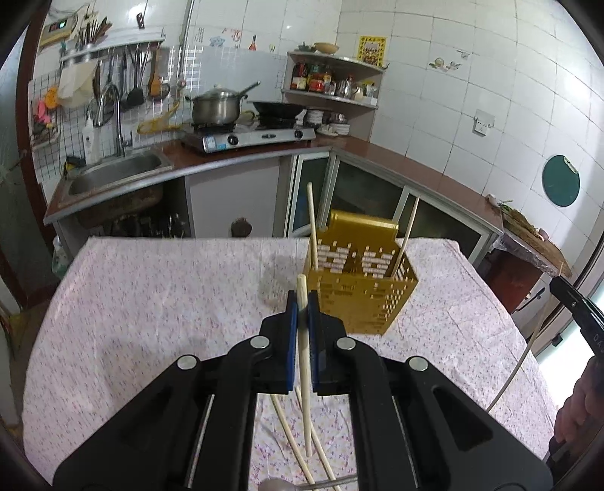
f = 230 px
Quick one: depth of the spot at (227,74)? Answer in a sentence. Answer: In this image, the depth of the spot at (227,74) is roughly 115.2cm.
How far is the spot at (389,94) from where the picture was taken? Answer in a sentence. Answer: The depth of the spot at (389,94) is 145.6cm.
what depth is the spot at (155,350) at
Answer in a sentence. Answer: The z-distance from the camera to the spot at (155,350) is 26.1cm.
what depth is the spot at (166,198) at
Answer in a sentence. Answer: The image puts the spot at (166,198) at a depth of 101.5cm.
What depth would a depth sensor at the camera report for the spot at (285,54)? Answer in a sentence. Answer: Along the camera's viewing axis, the spot at (285,54) is 133.6cm out.
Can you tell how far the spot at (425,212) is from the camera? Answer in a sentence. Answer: The z-distance from the camera to the spot at (425,212) is 111.2cm.
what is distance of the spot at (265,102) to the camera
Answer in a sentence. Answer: Measured from the camera, the spot at (265,102) is 113.5cm away.
